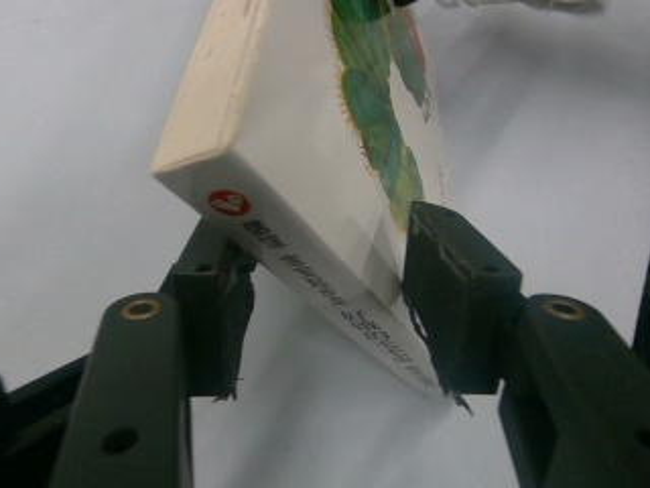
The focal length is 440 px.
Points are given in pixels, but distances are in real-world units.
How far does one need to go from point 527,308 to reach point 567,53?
0.908ft

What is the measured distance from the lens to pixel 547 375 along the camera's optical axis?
64mm

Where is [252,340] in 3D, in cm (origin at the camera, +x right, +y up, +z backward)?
(-2.6, -3.4, -15.5)

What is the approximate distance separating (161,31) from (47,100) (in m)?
0.068

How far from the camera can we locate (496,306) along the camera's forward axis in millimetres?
78

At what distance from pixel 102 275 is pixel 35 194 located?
0.145ft

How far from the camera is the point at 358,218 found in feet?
0.321

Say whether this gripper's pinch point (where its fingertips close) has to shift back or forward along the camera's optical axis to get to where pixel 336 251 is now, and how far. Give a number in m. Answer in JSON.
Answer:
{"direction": "back", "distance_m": 0.028}

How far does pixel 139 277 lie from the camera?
156 mm

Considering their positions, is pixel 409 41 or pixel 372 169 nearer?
pixel 372 169

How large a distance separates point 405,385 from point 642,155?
199 mm

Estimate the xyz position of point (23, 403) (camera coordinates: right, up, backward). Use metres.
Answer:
(-0.045, -0.024, -0.063)

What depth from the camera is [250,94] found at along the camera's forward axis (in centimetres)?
7.2

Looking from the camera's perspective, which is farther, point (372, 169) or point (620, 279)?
point (620, 279)

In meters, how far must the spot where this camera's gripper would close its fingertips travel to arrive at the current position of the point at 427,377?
0.059

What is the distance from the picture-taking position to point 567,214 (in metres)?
0.218

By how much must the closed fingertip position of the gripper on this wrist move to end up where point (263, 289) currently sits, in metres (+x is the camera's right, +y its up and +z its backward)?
(-0.027, -0.010, -0.051)

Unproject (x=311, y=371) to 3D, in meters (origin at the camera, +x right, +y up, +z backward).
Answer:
(-0.005, -0.044, -0.154)

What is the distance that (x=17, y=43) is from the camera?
0.194 metres

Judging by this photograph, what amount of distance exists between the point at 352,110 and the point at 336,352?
8.7cm

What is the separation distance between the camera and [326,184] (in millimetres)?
88

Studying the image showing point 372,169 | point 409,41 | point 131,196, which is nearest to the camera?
point 372,169

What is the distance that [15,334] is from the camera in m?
0.137

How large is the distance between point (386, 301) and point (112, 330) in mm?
58

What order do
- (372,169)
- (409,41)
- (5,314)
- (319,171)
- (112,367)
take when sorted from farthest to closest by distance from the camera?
(409,41) > (5,314) > (372,169) > (319,171) > (112,367)

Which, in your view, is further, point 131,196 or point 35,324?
point 131,196

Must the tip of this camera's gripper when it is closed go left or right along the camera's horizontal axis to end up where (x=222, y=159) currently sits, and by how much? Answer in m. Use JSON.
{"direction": "left", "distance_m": 0.019}
